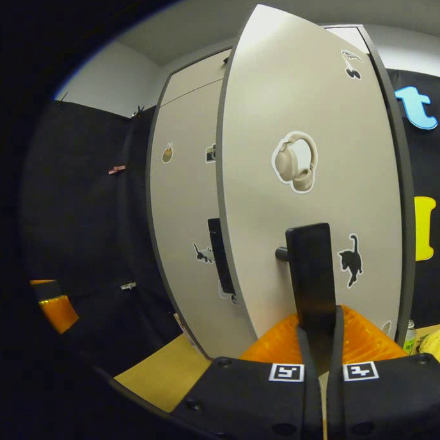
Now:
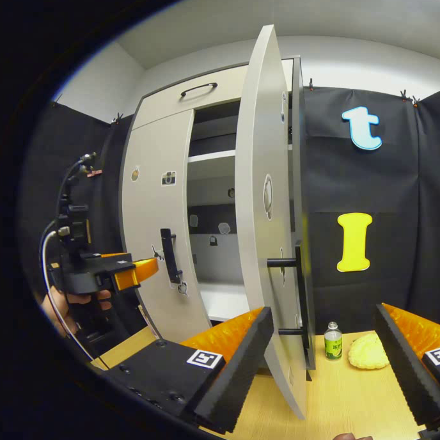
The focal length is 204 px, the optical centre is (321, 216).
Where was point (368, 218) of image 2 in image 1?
[432, 202]
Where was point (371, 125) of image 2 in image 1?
[423, 104]
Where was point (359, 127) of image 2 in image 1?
[413, 106]
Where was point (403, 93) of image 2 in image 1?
out of view
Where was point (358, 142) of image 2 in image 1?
[415, 121]
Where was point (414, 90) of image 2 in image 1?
out of view
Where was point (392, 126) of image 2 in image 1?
out of view
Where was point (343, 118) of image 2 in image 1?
[394, 97]
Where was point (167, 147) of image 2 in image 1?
[211, 116]
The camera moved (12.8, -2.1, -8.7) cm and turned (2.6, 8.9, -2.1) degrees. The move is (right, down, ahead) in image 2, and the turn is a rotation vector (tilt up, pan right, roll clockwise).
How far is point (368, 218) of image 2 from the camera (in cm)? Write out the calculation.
Match in image 1: (432, 202)
Lens distortion: too large to triangulate
Depth: about 92.9 cm
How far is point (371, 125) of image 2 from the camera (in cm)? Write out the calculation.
Match in image 1: (423, 104)
Lens distortion: too large to triangulate
Depth: about 91.7 cm
